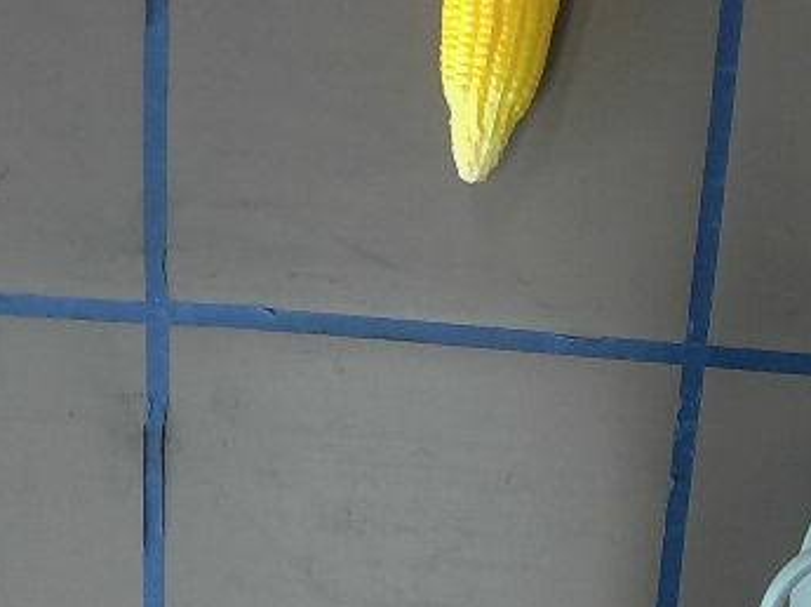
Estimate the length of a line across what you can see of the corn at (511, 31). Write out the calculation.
Physical size ≈ 4.3 cm
Endpoints: (443, 25), (551, 35)
Size in pixels = √((551 - 443)² + (35 - 25)²) = 108 px
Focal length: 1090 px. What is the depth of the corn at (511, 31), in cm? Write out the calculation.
Depth = focal length × physical size / size in pixels = 1090 × 4.3 / 108 = 43.4 cm
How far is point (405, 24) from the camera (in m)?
0.461
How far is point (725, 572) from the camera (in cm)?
50.7
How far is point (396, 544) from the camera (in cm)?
50.7
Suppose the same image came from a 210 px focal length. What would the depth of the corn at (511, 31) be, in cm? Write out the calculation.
Depth = focal length × physical size / size in pixels = 210 × 4.3 / 108 = 8.4 cm
